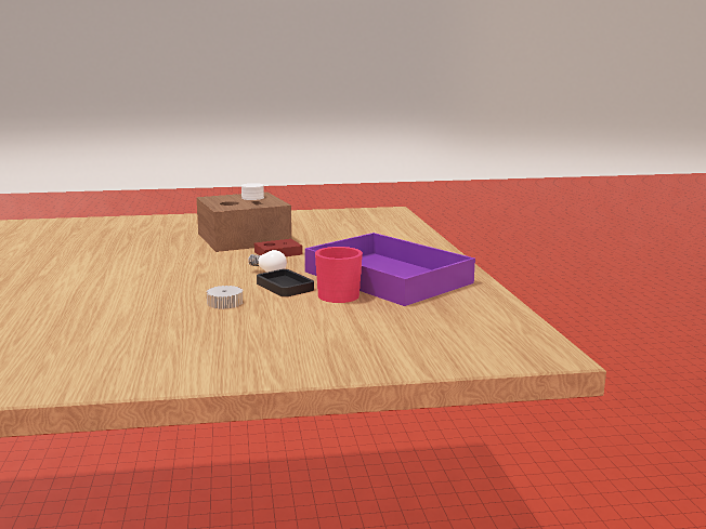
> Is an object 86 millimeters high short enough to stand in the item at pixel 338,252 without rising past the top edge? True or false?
False
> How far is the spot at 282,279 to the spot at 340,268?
Approximately 123 millimeters
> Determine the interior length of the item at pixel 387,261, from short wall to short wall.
Approximately 185 millimeters
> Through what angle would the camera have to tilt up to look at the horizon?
Approximately 17 deg
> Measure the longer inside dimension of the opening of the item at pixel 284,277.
Approximately 66 millimeters
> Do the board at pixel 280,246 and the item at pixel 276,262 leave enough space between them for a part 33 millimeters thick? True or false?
True
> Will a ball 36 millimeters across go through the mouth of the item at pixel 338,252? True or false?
True
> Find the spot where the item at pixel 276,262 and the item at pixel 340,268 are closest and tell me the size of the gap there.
Approximately 84 millimeters
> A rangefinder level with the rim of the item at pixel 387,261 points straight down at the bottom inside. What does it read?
Approximately 32 millimeters
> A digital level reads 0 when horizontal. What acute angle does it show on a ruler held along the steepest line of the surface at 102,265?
Approximately 0 deg
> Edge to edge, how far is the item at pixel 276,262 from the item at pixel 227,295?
Approximately 90 millimeters
